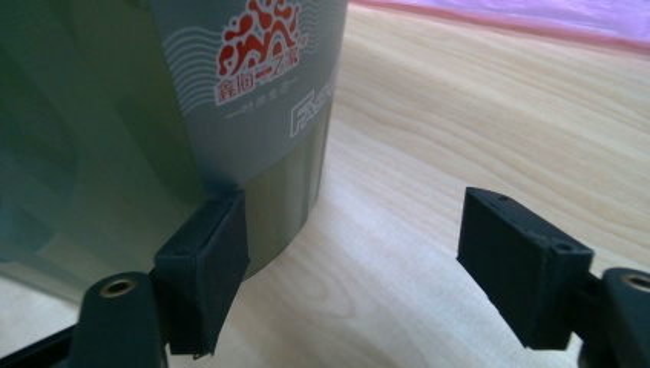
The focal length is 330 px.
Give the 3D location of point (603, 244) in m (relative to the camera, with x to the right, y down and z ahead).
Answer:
(0.138, 0.030, 0.164)

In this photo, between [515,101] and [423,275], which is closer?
[423,275]

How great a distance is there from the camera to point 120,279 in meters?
0.06

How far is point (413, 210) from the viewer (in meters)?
0.17

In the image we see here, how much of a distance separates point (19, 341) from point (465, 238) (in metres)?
0.17

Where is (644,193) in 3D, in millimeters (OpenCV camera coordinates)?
(177, 6, 183)

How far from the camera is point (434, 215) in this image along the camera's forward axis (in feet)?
0.57

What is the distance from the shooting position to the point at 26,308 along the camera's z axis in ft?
0.46

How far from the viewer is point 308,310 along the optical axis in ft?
0.47

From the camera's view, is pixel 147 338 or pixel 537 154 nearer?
pixel 147 338

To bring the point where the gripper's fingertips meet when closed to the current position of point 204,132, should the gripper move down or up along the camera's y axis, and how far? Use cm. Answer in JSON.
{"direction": "up", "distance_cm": 2.0}

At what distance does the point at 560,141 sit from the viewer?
208 mm

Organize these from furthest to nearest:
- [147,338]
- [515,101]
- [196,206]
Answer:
[515,101]
[196,206]
[147,338]

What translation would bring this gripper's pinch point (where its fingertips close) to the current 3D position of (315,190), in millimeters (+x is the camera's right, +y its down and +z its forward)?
(-14, -3, 58)

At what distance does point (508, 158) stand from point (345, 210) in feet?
0.35

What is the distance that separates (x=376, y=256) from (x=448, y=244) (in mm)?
37

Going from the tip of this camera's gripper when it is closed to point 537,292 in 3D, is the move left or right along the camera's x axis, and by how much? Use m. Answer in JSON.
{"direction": "right", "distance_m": 0.033}

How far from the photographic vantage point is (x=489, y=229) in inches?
3.11

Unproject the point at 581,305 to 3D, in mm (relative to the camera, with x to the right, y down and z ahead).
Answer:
(48, 23, 62)

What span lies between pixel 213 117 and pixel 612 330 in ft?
0.30

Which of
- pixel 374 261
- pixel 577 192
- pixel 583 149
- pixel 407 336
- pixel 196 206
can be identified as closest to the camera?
pixel 196 206

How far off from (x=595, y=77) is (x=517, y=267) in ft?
0.86

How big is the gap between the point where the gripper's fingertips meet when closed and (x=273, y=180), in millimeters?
30

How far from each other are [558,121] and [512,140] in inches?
1.61

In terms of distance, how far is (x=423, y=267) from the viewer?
0.513 ft

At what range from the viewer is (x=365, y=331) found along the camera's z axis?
13.9 centimetres

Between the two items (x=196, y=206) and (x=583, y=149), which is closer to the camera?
(x=196, y=206)
